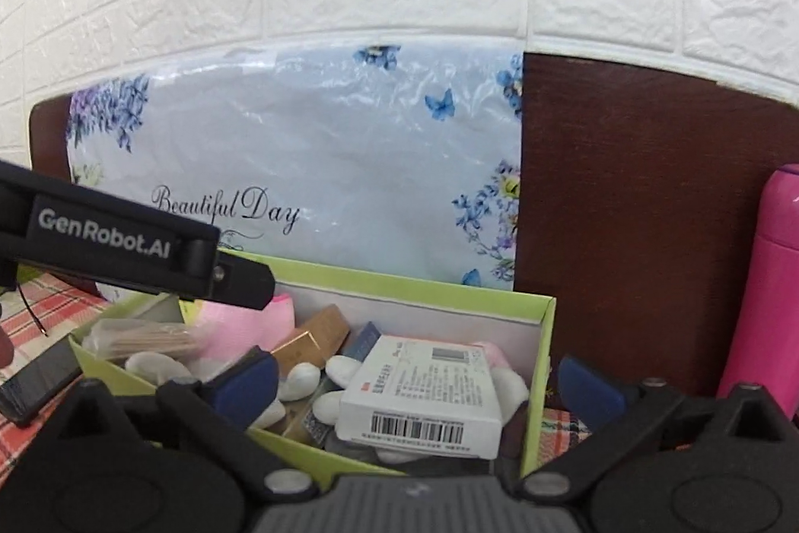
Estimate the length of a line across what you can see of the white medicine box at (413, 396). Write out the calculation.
Actual size ≈ 6.7 cm
Edge pixels: (345, 388), (500, 407)
Apparent size = sqrt((500 - 345)^2 + (407 - 388)^2) = 156 px
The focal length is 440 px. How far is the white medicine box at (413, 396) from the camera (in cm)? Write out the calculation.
Distance from the camera = focal length * actual size / apparent size = 440 * 6.7 / 156 = 18.9 cm
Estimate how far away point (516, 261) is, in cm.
28.3
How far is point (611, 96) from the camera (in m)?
0.234
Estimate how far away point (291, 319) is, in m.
0.307
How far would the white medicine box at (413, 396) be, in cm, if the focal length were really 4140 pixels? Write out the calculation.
Distance from the camera = focal length * actual size / apparent size = 4140 * 6.7 / 156 = 177.8 cm
